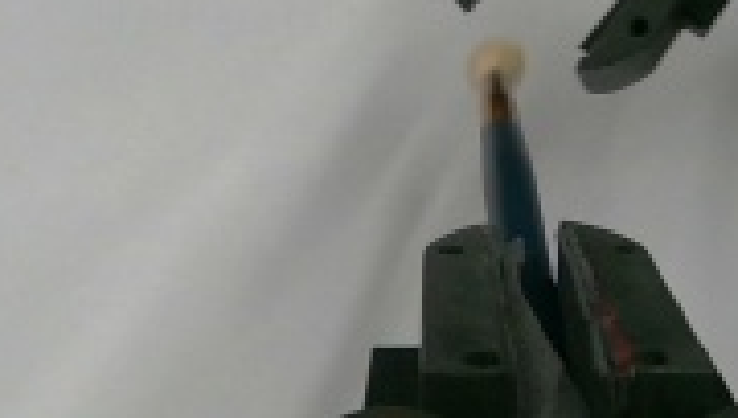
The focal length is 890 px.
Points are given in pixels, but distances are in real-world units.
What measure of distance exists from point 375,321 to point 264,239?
0.041 meters

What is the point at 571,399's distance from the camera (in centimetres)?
8.0

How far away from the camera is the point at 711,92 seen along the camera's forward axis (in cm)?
30.9

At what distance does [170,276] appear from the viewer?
0.239m

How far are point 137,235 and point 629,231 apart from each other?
14.1cm

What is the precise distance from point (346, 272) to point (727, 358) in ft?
0.345

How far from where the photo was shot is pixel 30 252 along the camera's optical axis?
0.795 ft

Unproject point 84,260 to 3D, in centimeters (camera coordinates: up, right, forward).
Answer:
(-1.4, -7.5, 24.2)

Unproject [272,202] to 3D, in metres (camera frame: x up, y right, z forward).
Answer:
(0.002, -0.027, 0.259)

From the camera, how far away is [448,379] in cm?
7.6

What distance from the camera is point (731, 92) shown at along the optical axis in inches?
12.19

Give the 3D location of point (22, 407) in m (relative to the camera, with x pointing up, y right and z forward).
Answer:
(-0.046, -0.080, 0.210)

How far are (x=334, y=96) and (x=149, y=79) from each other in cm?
5.9

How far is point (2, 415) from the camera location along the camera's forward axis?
208 millimetres

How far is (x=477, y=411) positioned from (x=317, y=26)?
0.845 ft

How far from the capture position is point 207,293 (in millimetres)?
235

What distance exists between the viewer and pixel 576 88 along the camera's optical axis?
30.7 centimetres

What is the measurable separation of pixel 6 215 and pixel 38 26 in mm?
88
